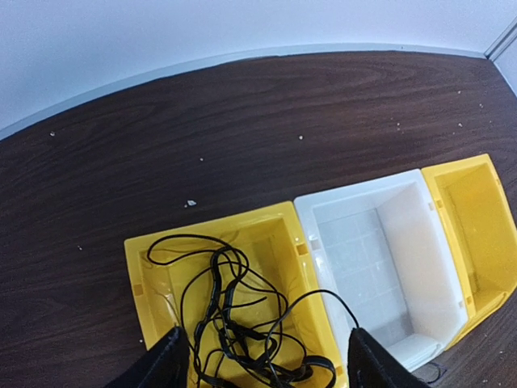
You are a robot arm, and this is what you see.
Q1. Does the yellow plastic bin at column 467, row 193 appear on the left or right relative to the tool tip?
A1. right

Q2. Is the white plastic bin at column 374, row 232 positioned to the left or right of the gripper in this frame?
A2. right

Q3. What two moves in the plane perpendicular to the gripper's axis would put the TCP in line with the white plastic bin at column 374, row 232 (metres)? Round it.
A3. 0.11 to the right, then 0.05 down

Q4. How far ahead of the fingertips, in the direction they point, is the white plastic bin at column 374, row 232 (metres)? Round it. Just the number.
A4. 0.17

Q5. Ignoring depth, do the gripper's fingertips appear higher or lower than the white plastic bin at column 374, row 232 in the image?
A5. lower

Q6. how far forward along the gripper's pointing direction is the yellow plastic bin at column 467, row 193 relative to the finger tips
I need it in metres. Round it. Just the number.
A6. 0.19

